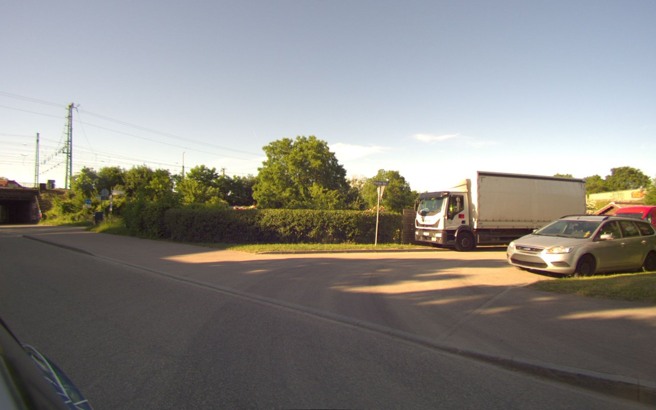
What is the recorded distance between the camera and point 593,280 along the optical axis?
7.15m

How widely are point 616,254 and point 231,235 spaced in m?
14.4

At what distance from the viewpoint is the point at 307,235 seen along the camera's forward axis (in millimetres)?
16531

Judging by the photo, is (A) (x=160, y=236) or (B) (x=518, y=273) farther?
(A) (x=160, y=236)

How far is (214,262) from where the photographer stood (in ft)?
37.9

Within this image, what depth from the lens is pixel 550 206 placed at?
1705cm

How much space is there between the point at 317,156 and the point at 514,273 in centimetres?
4533

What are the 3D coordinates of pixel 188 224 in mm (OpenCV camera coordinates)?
(-6880, 1055, 17431)

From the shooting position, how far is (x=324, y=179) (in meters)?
55.5

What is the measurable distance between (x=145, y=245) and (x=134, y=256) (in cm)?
466

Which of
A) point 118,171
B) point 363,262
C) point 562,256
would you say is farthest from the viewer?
point 118,171

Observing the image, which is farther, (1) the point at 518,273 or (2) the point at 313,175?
(2) the point at 313,175

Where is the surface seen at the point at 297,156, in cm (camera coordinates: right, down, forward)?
(-387, -688, 5087)

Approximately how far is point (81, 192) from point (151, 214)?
4980 cm

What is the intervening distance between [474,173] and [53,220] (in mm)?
58530

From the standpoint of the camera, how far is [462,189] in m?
15.7

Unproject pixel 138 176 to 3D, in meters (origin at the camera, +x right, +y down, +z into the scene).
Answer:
(-32.83, -4.81, 60.79)

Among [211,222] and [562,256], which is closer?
[562,256]

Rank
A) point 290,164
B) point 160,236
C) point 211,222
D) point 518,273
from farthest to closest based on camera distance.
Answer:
point 290,164 → point 160,236 → point 211,222 → point 518,273

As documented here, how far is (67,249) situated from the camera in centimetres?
1582

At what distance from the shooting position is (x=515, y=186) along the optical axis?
53.4 ft

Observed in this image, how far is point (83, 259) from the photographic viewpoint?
42.6 feet

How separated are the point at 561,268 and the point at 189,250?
13.5 m
